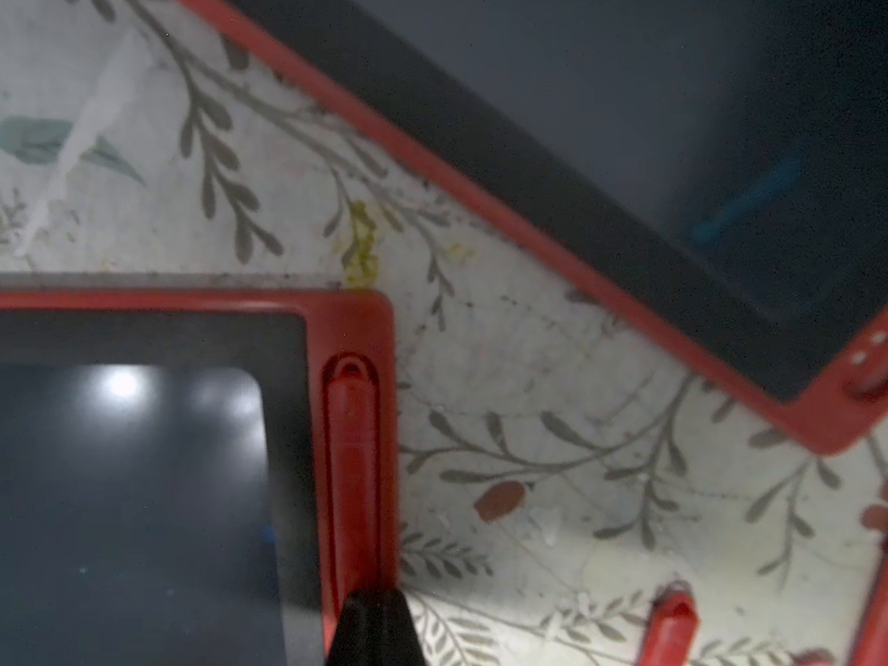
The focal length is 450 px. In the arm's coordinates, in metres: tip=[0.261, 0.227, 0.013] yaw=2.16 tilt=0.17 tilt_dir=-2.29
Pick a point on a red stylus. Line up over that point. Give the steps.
Red stylus: pixel (351, 481)
Spot straight below the gripper: (385, 609)
Error right in the picture ~ -0.006 m
Error up in the picture ~ 0.031 m
Picture right, in the arm's axes = (cos(yaw), sin(yaw)) = (cos(2.16), sin(2.16)) = (-0.556, 0.831)
Picture up, in the arm's axes = (-sin(yaw), cos(yaw)) = (-0.831, -0.556)
Move = error right * picture right + error up * picture up = -0.006 * (-0.556, 0.831) + 0.031 * (-0.831, -0.556) = (-0.022, -0.022) m
Target = tip + move = (0.261, 0.227) + (-0.022, -0.022) = (0.239, 0.205) m
Length of the move = sqrt((-0.022)**2 + (-0.022)**2) = 0.031 m
Lined up already (within 0.02 m)? 0.031 >= 0.02, so no
